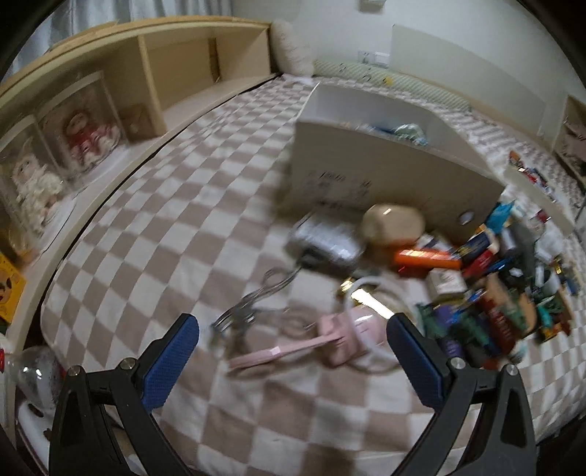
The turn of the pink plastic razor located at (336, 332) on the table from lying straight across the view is 8°.
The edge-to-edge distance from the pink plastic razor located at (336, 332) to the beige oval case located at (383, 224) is 2.8 in.
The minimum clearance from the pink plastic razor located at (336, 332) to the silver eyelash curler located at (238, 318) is 0.7 in.
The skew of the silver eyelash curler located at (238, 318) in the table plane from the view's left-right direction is 53°.
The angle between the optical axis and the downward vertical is 42°.
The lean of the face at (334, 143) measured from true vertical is 1°.
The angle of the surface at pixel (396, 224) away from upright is 45°.
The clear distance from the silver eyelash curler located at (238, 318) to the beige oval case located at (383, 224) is 2.8 in.
